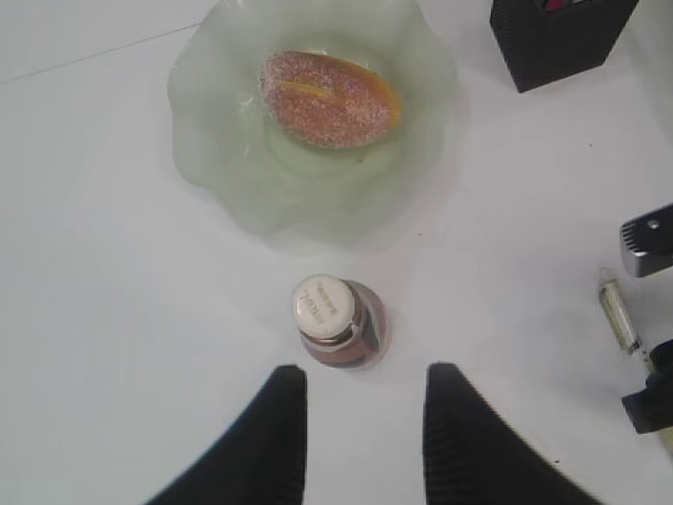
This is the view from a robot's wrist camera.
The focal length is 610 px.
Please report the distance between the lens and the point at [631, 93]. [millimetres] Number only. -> 483
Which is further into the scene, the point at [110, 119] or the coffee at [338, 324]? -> point at [110, 119]
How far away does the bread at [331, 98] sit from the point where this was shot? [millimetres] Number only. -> 447
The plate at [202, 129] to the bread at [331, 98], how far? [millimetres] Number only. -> 107
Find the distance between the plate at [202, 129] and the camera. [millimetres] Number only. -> 481
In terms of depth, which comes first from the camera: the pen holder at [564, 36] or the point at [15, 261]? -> pen holder at [564, 36]
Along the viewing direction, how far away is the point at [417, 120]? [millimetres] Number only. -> 472
